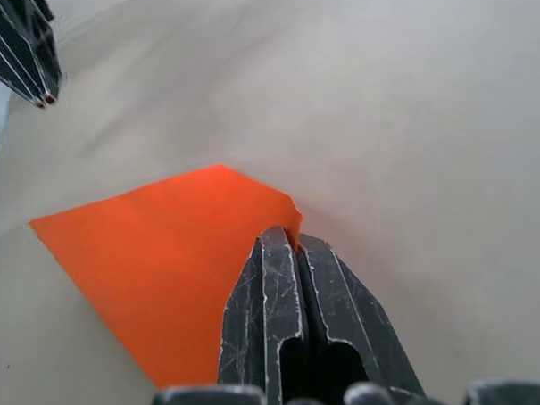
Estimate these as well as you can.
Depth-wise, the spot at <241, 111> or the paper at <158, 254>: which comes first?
paper at <158, 254>
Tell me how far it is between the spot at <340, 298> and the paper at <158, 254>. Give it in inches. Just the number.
3.3
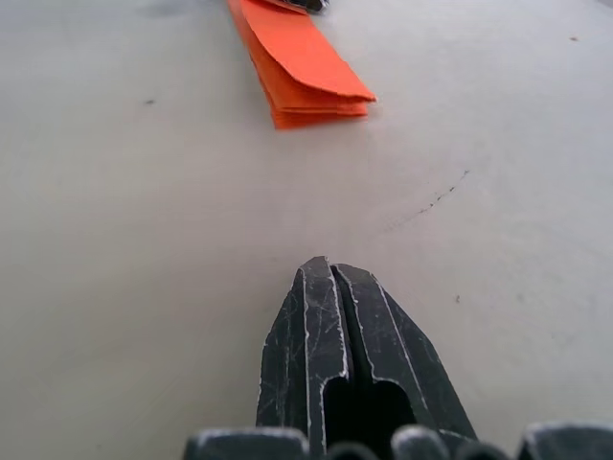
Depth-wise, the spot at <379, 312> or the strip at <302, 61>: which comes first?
spot at <379, 312>
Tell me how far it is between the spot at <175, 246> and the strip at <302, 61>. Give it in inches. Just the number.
3.6
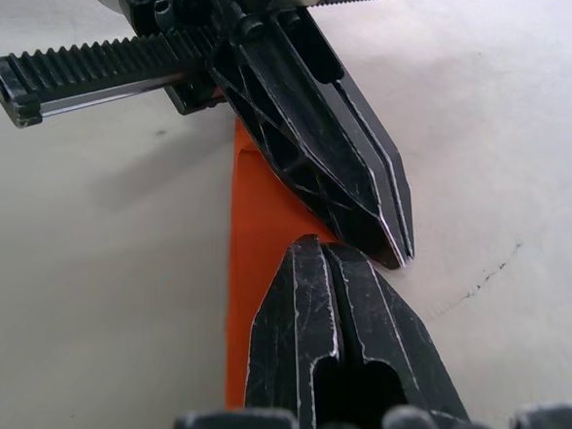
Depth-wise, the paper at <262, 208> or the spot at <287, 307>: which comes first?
spot at <287, 307>
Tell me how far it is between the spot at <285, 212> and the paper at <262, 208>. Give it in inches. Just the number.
0.3
